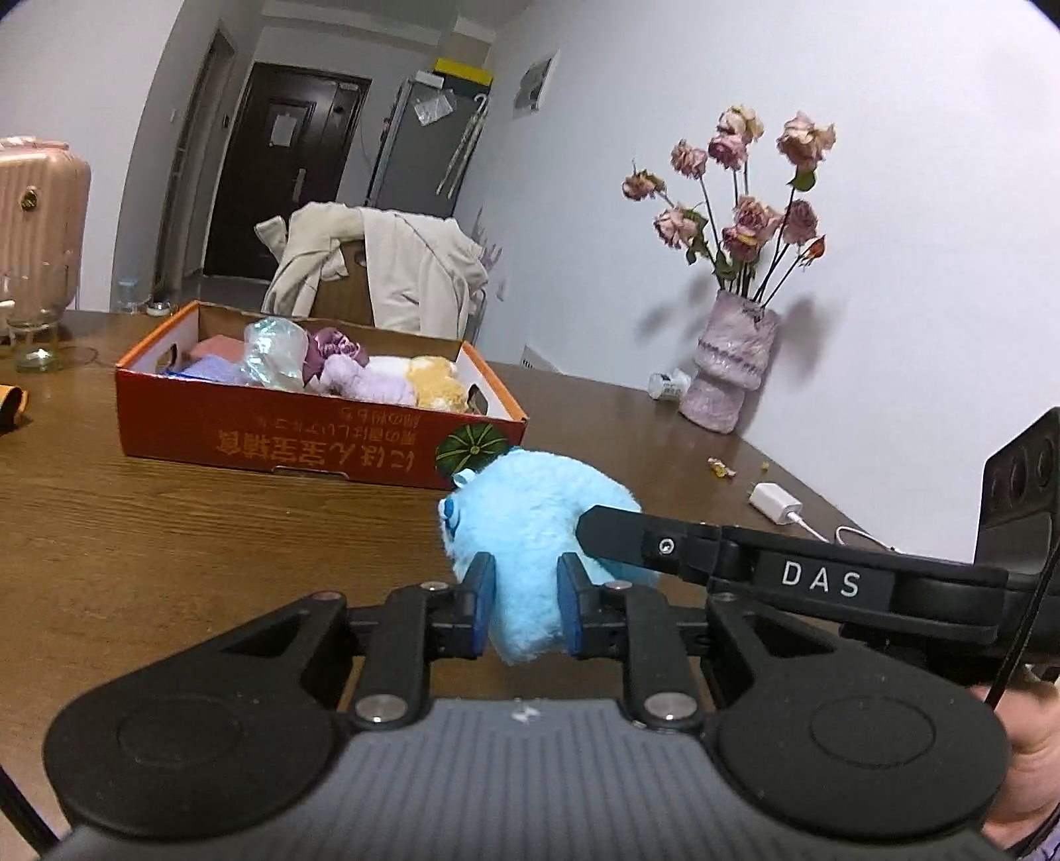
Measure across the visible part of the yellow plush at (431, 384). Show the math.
Physical span ~ 5.0 cm
Edge pixels: (411, 384), (462, 384)
Span in pixels = 462 - 411 = 51 px
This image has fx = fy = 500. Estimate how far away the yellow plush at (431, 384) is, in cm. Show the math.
Distance = focal length * physical span / span in pixels = 500 * 5.0 / 51 = 49.0 cm
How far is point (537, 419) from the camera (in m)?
0.615
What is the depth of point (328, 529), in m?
0.307
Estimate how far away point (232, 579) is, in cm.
23.7
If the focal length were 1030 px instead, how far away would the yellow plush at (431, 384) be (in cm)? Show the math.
Distance = focal length * physical span / span in pixels = 1030 * 5.0 / 51 = 101.0 cm
